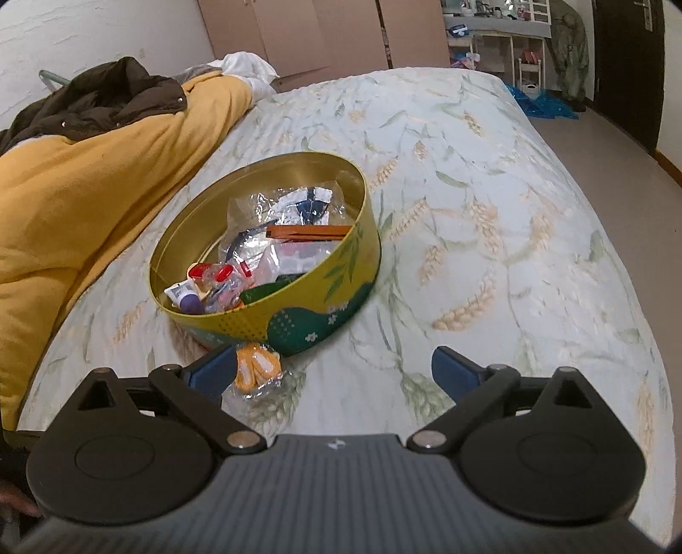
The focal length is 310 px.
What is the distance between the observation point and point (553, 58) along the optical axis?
1773 mm

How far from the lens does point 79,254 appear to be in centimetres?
43.0

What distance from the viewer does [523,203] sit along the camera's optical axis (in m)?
0.33

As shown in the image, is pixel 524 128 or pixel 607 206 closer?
pixel 524 128

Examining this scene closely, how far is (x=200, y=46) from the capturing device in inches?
71.10

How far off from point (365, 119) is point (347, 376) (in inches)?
20.62

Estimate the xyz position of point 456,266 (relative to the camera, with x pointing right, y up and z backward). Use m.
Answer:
(0.117, 0.005, -0.299)

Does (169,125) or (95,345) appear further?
(169,125)

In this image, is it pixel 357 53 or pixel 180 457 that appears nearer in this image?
pixel 180 457

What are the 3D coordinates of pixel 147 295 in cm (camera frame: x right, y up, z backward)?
(-26.2, -3.3, -38.3)

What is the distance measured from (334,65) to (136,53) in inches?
53.17

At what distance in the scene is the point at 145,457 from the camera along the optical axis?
45mm

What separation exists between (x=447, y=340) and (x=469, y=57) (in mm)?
2142

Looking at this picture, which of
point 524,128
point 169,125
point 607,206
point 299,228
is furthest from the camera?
point 607,206

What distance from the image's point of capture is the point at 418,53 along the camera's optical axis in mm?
1685

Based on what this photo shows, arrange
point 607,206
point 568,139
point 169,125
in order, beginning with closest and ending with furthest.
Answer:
point 169,125
point 607,206
point 568,139

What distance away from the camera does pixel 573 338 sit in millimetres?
211

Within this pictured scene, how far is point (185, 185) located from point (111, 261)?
216 mm

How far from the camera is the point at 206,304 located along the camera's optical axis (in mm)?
293

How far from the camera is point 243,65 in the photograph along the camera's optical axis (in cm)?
90.7

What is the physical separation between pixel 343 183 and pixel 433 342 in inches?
8.83

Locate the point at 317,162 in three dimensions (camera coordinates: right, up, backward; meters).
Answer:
(-0.026, 0.140, -0.389)

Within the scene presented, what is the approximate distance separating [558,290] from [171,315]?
358 millimetres
